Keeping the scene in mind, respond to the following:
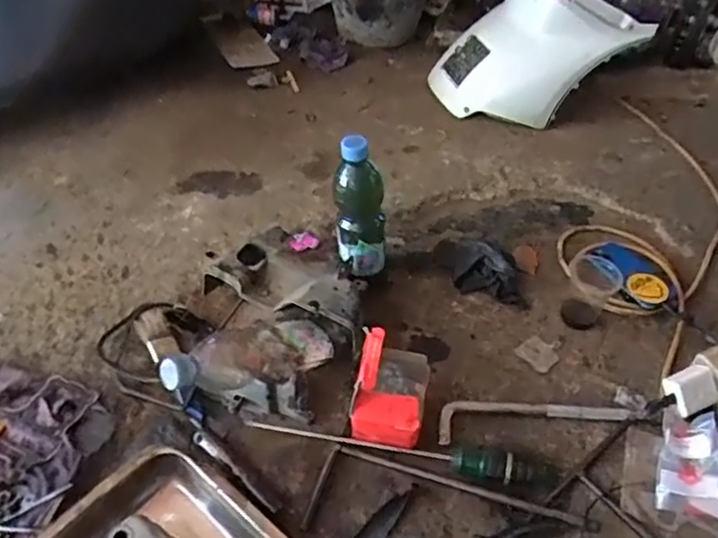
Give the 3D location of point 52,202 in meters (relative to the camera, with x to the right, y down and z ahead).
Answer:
(-0.490, -0.107, 1.018)

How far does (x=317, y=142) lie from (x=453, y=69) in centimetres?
32.6

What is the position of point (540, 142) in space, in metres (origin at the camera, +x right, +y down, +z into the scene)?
(0.342, -0.237, 1.102)

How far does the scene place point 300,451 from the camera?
701 mm

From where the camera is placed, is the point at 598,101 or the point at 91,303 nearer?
the point at 91,303

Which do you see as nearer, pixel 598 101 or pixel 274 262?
pixel 274 262

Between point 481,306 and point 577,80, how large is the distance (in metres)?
0.56

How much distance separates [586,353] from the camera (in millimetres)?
804

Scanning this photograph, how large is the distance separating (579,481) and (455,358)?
0.711 ft

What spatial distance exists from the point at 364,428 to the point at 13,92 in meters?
0.93

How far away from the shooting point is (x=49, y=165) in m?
1.09

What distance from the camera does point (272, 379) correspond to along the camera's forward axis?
720 millimetres

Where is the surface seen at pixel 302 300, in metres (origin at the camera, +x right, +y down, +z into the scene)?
(-0.068, 0.039, 0.753)

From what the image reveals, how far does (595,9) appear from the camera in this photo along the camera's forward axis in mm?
1007

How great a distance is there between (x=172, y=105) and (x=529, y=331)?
32.08 inches

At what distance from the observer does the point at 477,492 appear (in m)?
0.66

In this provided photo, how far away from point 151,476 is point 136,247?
1.209ft

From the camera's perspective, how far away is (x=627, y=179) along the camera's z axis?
108.0 centimetres

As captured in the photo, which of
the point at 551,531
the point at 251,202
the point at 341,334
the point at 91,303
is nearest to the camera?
the point at 551,531

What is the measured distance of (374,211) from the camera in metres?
0.79

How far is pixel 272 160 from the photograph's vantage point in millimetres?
1289

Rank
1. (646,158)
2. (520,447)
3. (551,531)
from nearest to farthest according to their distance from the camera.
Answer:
(551,531), (520,447), (646,158)

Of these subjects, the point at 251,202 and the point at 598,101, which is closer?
the point at 251,202
